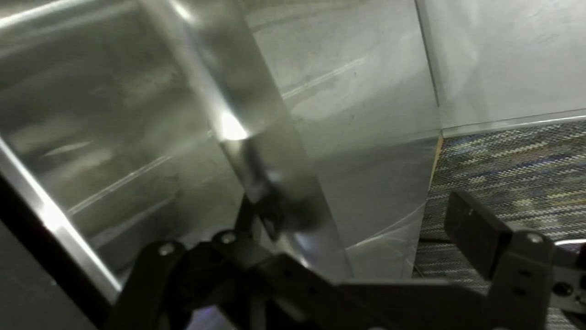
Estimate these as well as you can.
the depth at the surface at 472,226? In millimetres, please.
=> 139 mm
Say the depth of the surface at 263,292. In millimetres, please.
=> 91 mm
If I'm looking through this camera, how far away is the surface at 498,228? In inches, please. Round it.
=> 5 in
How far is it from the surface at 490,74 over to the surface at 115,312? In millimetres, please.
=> 806 mm
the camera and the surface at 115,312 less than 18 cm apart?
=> Yes
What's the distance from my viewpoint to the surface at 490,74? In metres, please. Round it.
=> 0.71 m
